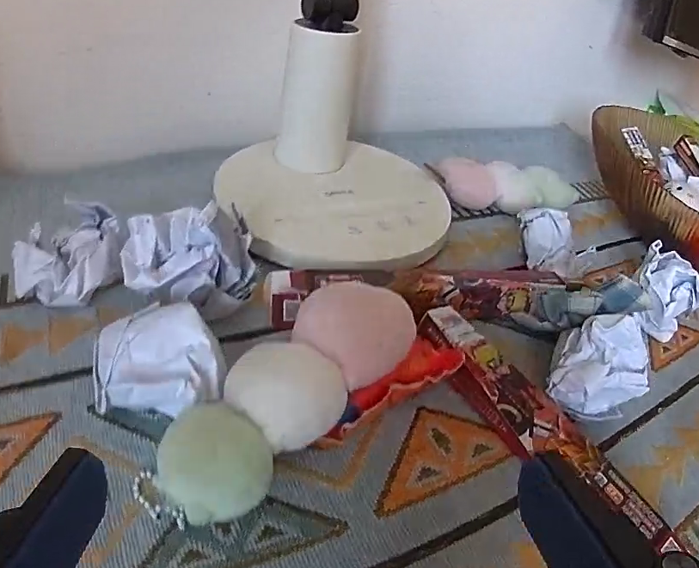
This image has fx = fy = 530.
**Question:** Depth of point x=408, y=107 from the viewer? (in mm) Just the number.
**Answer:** 457

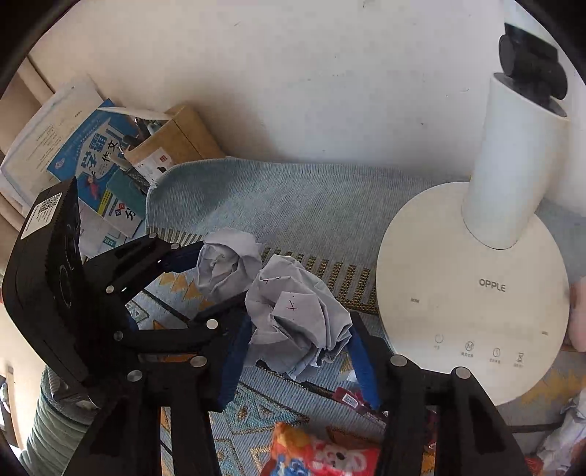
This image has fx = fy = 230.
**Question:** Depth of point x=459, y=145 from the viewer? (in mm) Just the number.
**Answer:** 131

